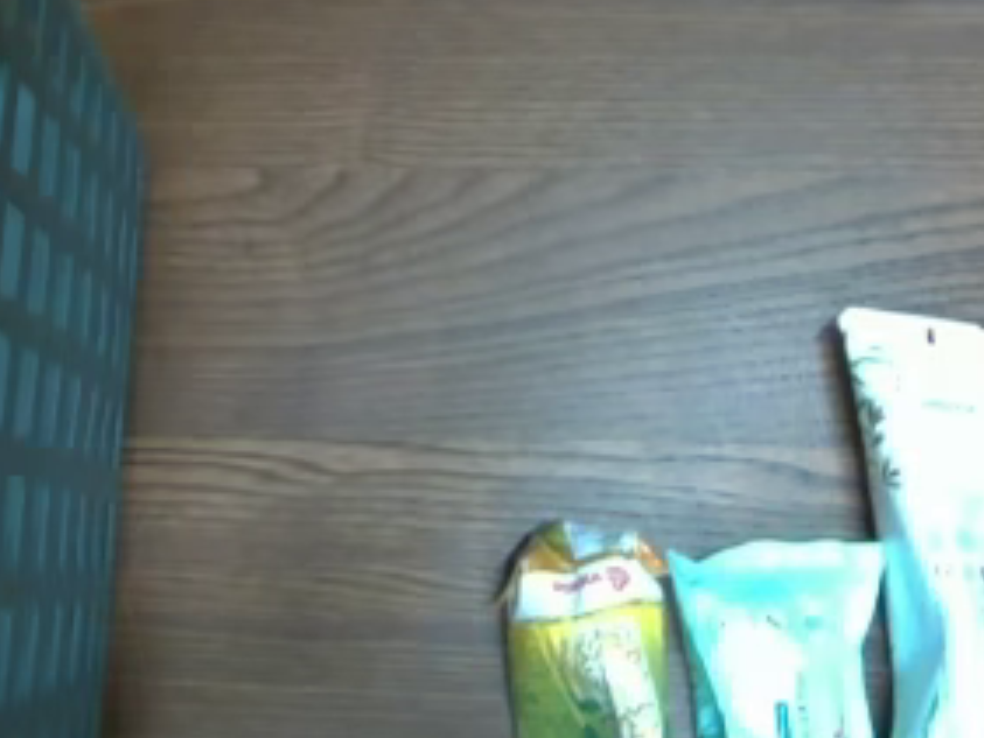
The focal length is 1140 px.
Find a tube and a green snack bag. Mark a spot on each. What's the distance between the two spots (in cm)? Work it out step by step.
Tube: pixel (933, 365), depth: about 45.4 cm
Green snack bag: pixel (583, 592), depth: about 42.0 cm
Gap across the image: about 16.6 cm
Depth gap = 45.4 - 42.0 = 3.4 cm
Total distance = sqrt(gap across the image^2 + depth gap^2) = sqrt(16.6^2 + 3.4^2) = 16.9 cm
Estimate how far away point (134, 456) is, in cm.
48.7
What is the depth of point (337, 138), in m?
0.522
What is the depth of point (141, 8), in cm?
54.7
